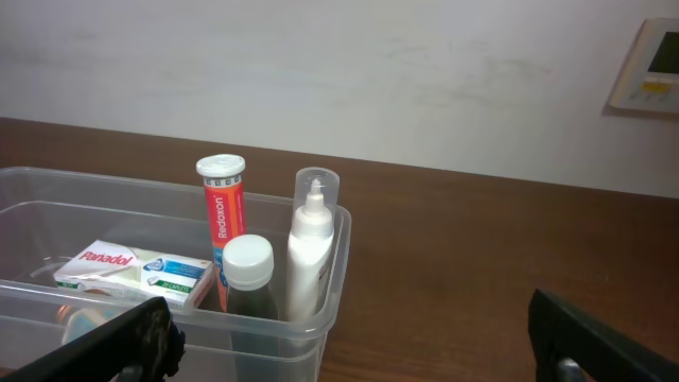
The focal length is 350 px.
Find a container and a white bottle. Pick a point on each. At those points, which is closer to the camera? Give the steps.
Container: pixel (65, 208), depth ≈ 32.5 cm
White bottle: pixel (310, 240), depth ≈ 24.0 cm
Comparison: 24.0 < 32.5
Closer: white bottle
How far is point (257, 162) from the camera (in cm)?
59.1
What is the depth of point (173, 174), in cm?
53.5
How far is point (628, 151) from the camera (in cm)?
55.2
